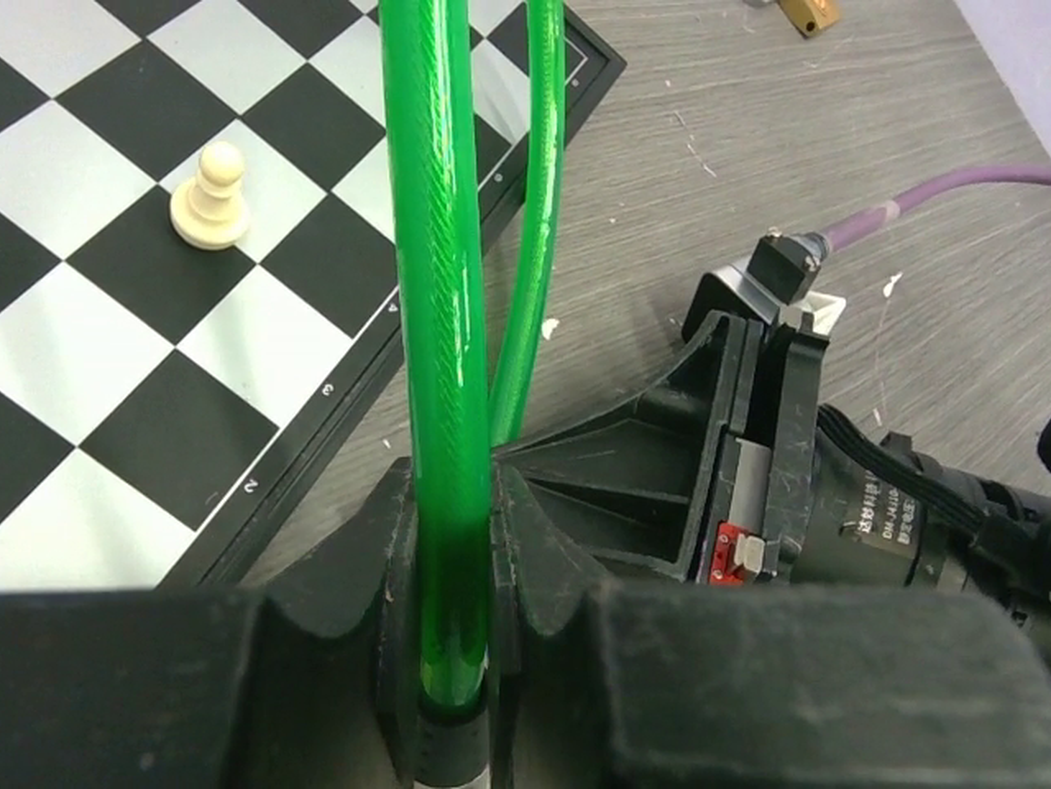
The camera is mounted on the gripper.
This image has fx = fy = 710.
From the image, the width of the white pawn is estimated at 0.02 meters.
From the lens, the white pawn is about 0.19 meters away.
